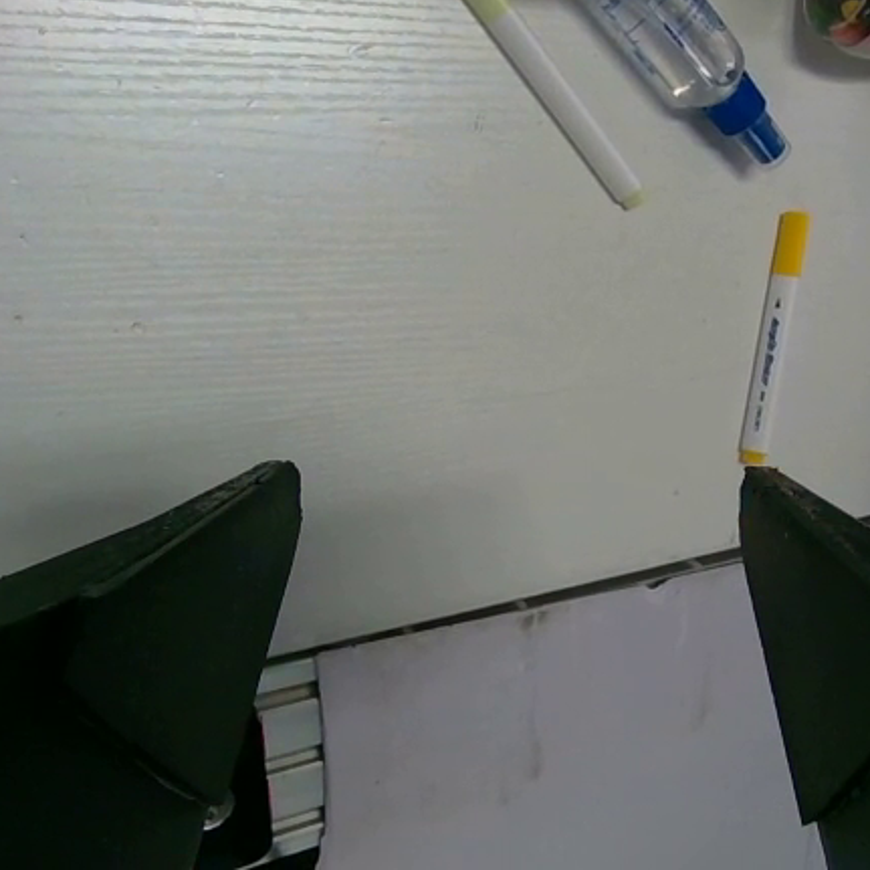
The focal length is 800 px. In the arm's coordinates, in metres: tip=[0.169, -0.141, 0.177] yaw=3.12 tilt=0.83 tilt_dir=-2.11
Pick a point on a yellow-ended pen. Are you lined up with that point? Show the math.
Yellow-ended pen: pixel (794, 225)
Where the gripper would land if lowered vertically: (319, 362)
Gap right in the image ≈ 0.220 m
Gap up in the image ≈ 0.053 m
Image right, in the arm's axes = (cos(yaw), sin(yaw)) = (cos(3.12), sin(3.12)) = (-1.000, 0.022)
Image up, in the arm's axes = (-sin(yaw), cos(yaw)) = (-0.022, -1.000)
Move = gap right · image right + gap up · image up = 0.220 · (-1.000, 0.022) + 0.053 · (-0.022, -1.000) = (-0.221, -0.048) m
New position = tip + move = (0.169, -0.141) + (-0.221, -0.048) = (-0.052, -0.189) m
Distance to move = √((-0.221)² + (-0.048)²) = 0.226 m
Lined up (within 0.02 m)? 0.226 ≥ 0.02, so no
